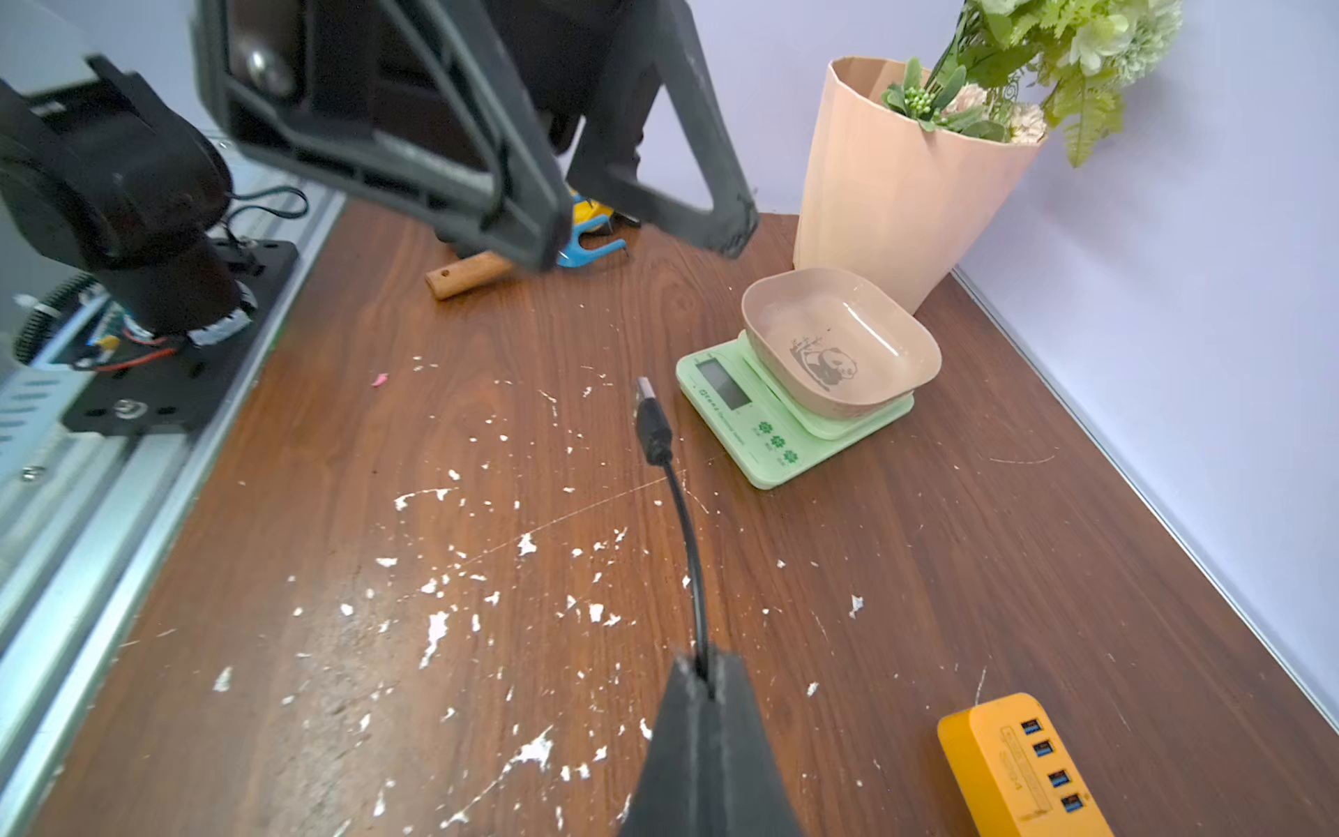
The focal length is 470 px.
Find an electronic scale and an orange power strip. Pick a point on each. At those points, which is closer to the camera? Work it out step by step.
Electronic scale: pixel (778, 437), depth ≈ 36.3 cm
Orange power strip: pixel (1025, 792), depth ≈ 23.0 cm
Compare the depths: 23.0 < 36.3
Closer to the camera: orange power strip
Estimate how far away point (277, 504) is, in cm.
29.5
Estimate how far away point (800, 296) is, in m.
0.424
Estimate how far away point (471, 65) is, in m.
0.087
